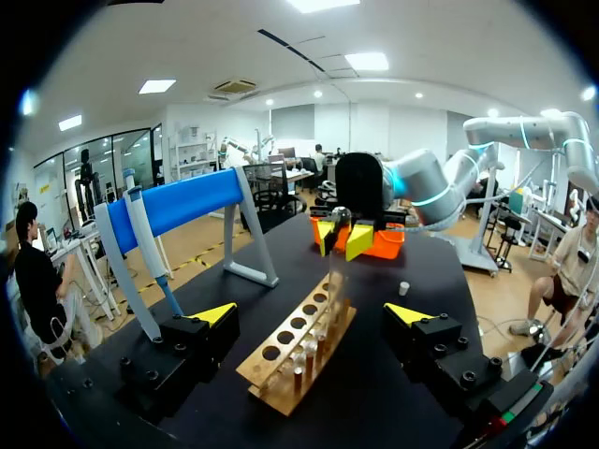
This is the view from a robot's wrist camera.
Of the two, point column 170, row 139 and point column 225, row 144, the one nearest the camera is point column 225, row 144.
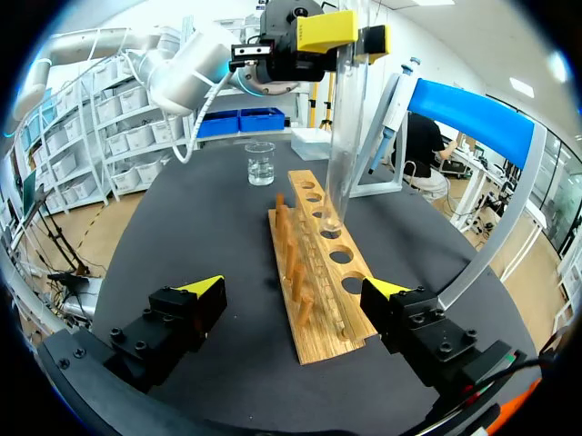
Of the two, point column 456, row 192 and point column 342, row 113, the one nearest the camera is point column 342, row 113.
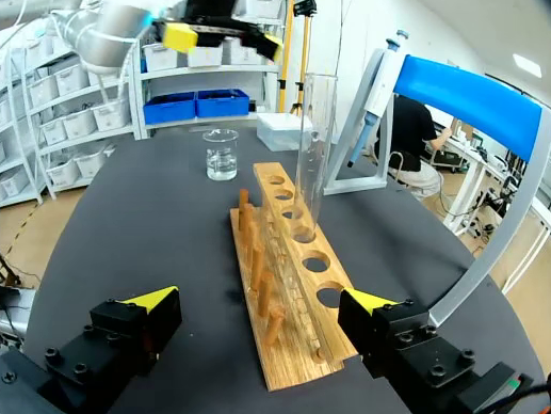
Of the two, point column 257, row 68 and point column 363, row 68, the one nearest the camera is point column 257, row 68.
